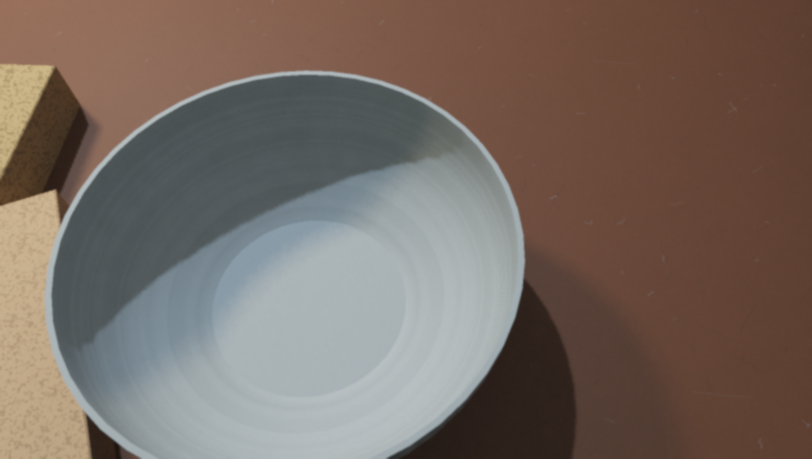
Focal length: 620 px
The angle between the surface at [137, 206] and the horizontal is 61°.
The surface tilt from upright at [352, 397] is 62°.
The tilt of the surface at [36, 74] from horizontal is 0°.
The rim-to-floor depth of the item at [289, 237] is 7.1 centimetres.
